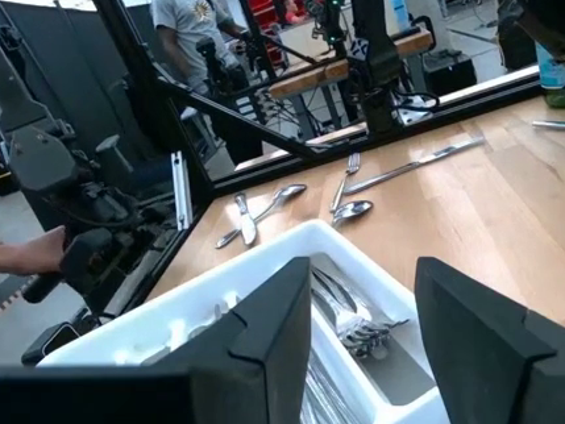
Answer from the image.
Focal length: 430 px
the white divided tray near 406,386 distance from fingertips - 21.3 centimetres
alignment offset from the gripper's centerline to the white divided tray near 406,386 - right: 4.5 centimetres and down: 16.0 centimetres
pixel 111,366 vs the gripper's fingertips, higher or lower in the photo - lower
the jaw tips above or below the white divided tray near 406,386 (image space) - above
